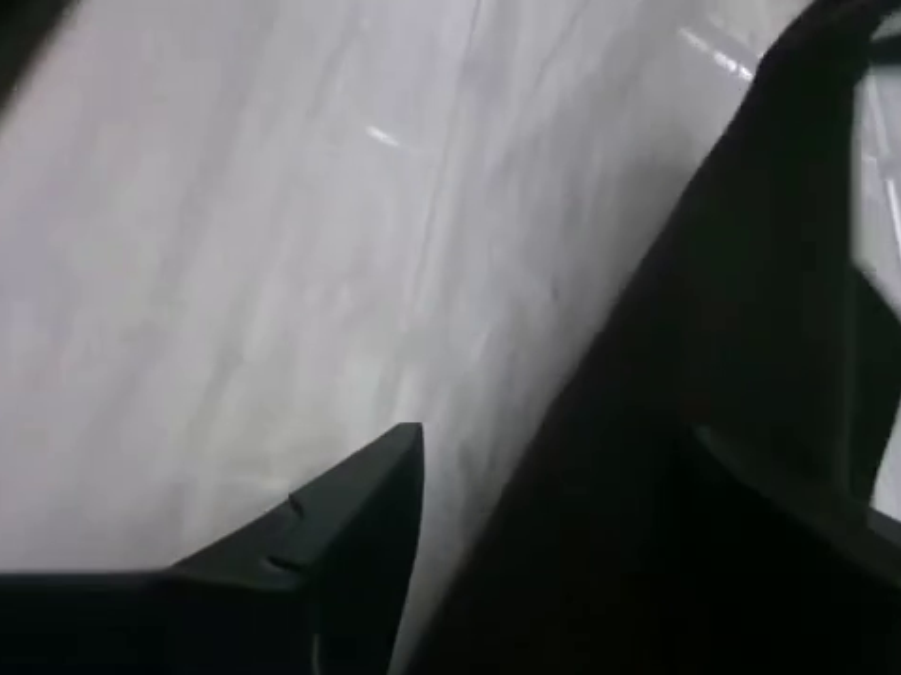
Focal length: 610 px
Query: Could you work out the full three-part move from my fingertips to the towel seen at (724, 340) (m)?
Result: Right: 0.038 m; up: 0.010 m; forward: 0.026 m
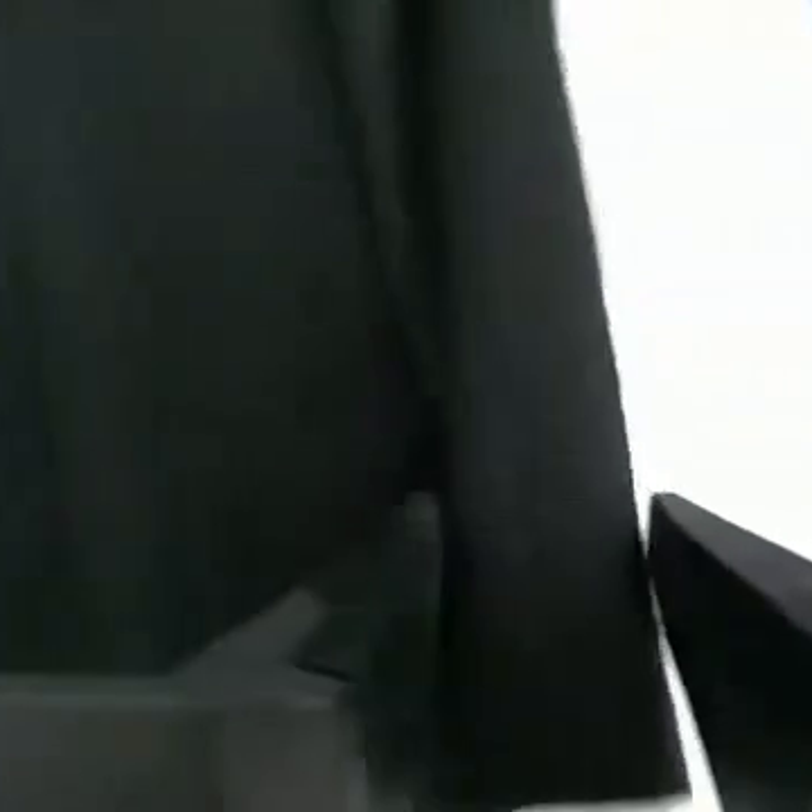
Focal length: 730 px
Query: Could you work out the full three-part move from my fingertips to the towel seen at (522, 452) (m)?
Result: Left: 0.004 m; up: 0.015 m; back: 0.002 m
